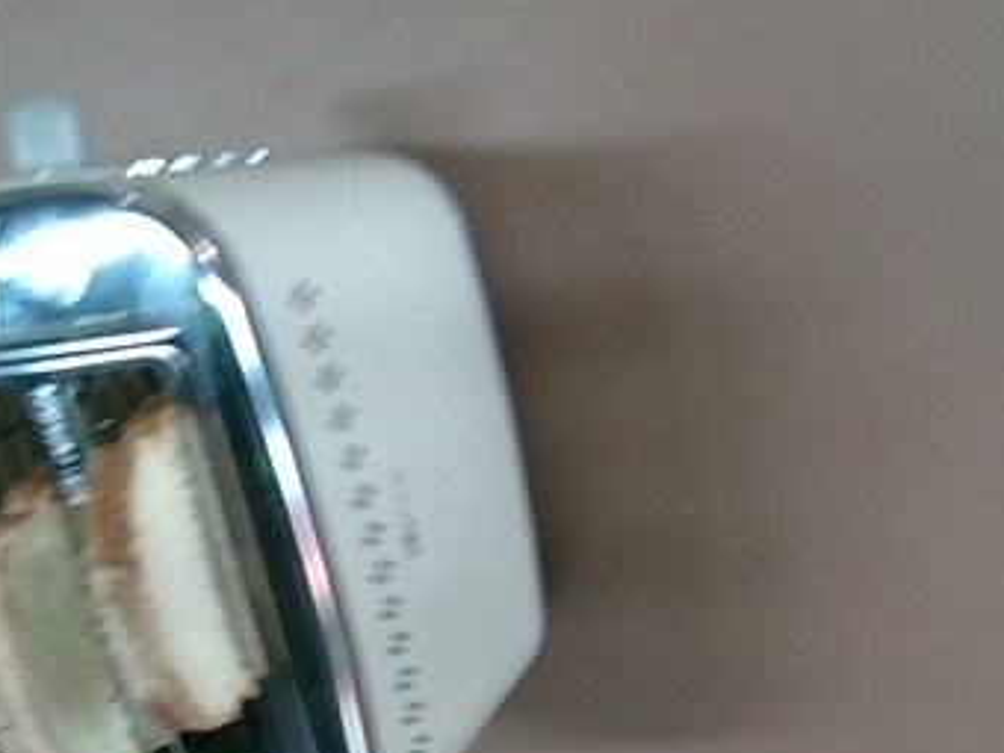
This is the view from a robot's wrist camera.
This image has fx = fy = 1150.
Q1. Which direction, right or left, would you tug the toaster at pixel 287,296 to get it nearer the middle of the image? Answer in JSON.
A1. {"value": "right"}

Q2. Which side of the toaster at pixel 287,296 do I nudge, right or left, so it ends up farther from the middle of the image? Answer in JSON.
A2. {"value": "right"}

